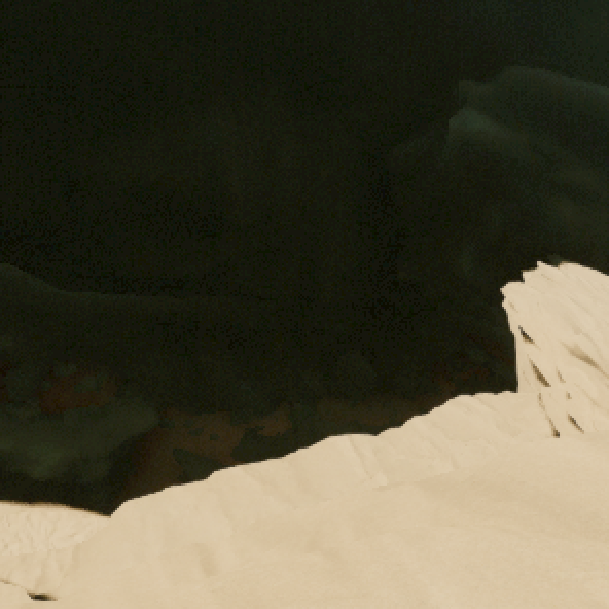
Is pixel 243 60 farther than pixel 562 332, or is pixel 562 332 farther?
pixel 243 60

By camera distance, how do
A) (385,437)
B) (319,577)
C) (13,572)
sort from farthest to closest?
(385,437)
(13,572)
(319,577)

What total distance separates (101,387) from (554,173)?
17210 mm

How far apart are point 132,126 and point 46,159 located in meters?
2.52

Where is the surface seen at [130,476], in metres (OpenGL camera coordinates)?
(-5.44, -5.63, -21.90)

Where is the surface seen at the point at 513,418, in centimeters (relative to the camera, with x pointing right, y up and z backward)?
(488, -266, -1463)

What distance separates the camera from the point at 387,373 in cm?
2667

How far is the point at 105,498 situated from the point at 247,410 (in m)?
5.47

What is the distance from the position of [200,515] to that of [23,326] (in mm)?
14211

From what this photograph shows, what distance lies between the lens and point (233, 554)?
220 inches

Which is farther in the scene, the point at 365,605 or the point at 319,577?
the point at 319,577

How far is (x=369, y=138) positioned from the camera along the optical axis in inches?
1037

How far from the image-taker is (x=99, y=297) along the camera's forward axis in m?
24.4

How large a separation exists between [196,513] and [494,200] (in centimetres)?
1503

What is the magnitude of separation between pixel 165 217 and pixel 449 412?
33.9 feet

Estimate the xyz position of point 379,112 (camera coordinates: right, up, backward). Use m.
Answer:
(3.04, 7.10, -26.28)

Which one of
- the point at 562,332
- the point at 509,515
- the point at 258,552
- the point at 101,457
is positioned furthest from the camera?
the point at 101,457

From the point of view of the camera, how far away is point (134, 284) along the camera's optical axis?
67.4 feet

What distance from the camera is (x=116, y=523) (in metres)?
12.0

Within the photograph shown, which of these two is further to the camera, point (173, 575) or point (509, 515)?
point (173, 575)

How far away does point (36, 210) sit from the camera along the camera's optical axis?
1958 cm

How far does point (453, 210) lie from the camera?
23.6 metres

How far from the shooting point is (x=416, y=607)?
2795mm
